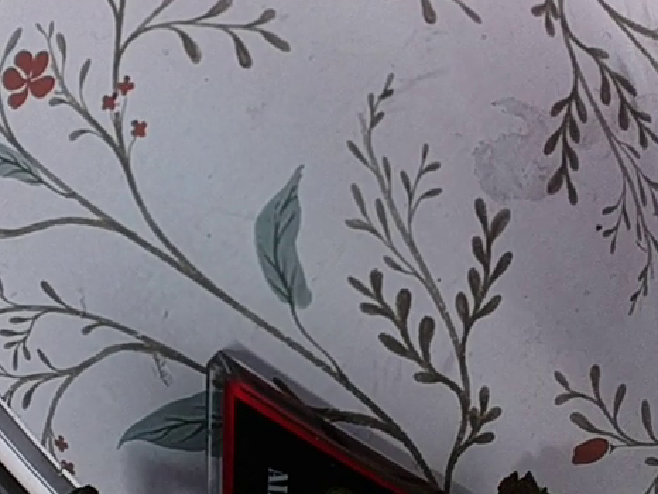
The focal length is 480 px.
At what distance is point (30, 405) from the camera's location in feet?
0.329

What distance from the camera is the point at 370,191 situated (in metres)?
0.098

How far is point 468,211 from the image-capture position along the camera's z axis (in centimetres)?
9.8

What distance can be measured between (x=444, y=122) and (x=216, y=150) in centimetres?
4.8

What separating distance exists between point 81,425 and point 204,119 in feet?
0.256

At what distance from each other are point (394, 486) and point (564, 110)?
0.092 m

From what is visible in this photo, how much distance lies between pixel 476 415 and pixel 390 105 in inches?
2.75

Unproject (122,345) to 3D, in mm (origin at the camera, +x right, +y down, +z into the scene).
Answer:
(-46, 22, 100)

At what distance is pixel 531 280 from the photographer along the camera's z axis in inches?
3.89

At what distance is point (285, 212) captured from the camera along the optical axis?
0.323 ft

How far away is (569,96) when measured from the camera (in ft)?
0.319

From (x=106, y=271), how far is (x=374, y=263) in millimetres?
59

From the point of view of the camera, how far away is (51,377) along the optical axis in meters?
0.100

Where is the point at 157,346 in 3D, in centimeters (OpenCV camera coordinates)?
(-3.8, 2.2, 10.0)

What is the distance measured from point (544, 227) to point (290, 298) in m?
0.057

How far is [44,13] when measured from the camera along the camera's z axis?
9.7 cm

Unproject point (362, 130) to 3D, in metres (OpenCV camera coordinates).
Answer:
(0.007, -0.024, 0.098)

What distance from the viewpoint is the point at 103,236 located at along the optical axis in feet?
0.324
